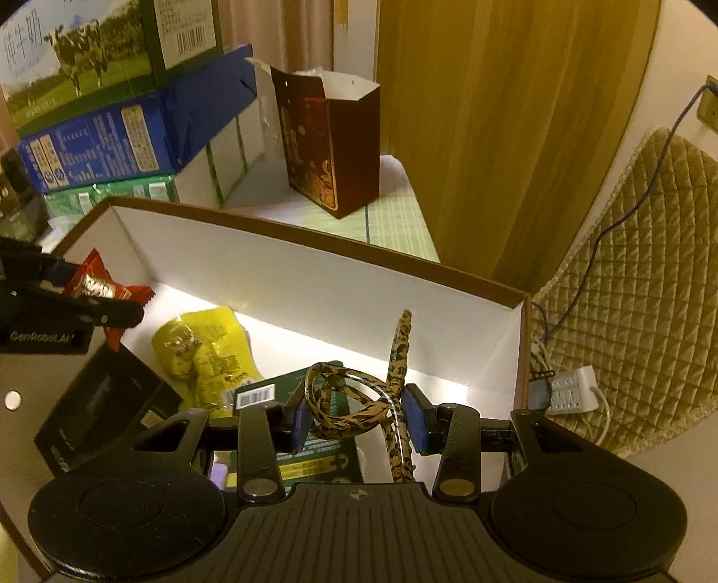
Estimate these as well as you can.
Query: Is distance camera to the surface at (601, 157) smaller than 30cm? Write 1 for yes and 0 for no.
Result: 0
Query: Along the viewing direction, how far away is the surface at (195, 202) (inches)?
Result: Depth: 12.9in.
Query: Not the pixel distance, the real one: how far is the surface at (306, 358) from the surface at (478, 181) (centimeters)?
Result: 45.9cm
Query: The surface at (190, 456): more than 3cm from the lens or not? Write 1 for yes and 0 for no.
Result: 1
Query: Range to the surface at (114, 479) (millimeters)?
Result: It's about 48mm away.
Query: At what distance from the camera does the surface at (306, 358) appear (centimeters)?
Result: Roughly 26.8cm from the viewpoint.
